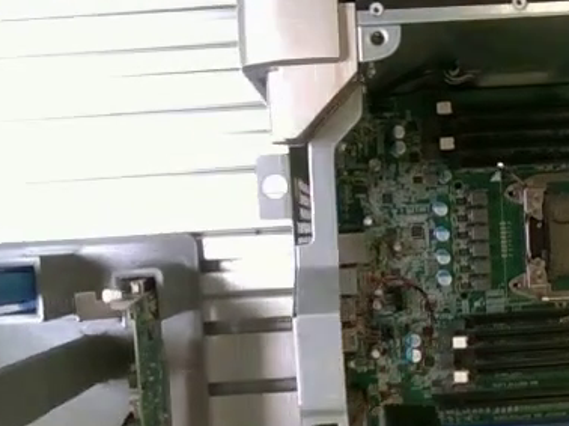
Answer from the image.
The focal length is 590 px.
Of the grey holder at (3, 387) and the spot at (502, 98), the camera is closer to the grey holder at (3, 387).
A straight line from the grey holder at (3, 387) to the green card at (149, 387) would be 7.1 cm long.
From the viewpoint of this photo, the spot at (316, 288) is 21.7 cm away.
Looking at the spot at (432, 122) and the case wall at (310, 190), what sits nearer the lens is the case wall at (310, 190).
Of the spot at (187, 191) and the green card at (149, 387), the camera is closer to the green card at (149, 387).
